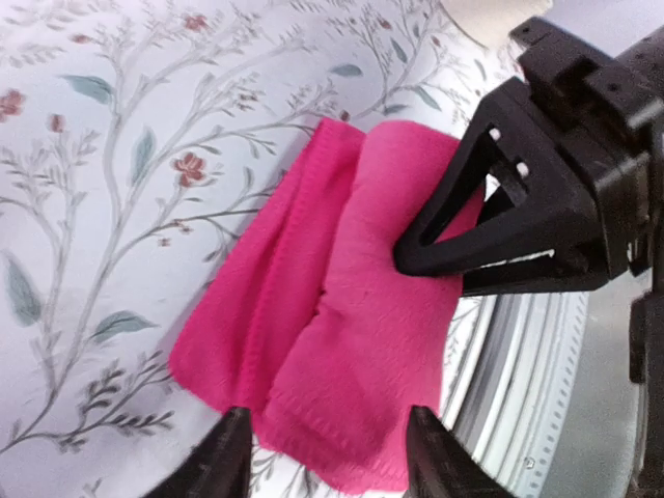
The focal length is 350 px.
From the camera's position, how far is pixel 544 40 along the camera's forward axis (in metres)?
0.09

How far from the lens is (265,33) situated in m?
0.17

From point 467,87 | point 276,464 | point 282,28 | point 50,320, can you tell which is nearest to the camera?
point 50,320

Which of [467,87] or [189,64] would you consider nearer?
[189,64]

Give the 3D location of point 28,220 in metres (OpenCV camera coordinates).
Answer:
(-0.119, -0.009, 0.105)

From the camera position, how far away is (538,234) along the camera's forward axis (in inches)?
3.60

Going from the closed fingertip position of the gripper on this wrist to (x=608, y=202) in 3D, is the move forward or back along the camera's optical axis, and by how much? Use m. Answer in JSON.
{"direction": "back", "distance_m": 0.019}

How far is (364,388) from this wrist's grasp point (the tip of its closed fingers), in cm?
2.3

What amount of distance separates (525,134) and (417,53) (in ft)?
0.59

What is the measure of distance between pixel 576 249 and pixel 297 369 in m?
0.11

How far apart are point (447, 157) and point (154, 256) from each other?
0.413 feet

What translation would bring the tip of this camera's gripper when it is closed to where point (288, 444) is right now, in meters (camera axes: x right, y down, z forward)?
(-0.015, 0.020, 0.018)

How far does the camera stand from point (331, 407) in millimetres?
109

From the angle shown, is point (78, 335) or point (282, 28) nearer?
point (78, 335)

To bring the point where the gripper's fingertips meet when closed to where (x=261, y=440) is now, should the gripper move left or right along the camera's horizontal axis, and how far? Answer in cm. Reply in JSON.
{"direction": "left", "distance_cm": 2.8}

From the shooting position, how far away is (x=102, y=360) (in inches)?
4.39

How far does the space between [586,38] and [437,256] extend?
619 mm

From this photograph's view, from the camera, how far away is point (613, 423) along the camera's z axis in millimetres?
336

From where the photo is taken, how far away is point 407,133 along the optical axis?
0.14 metres

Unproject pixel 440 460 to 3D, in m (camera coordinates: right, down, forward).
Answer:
(0.026, 0.050, 0.069)

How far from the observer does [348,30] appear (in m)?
0.21

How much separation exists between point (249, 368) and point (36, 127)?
0.454 ft

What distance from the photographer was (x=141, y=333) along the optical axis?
121mm

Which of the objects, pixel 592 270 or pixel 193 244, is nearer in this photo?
pixel 592 270

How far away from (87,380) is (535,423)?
0.30 meters

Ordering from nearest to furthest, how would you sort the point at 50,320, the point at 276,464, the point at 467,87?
the point at 50,320
the point at 276,464
the point at 467,87

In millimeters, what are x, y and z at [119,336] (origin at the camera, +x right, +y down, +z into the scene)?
(-81, 36, 117)
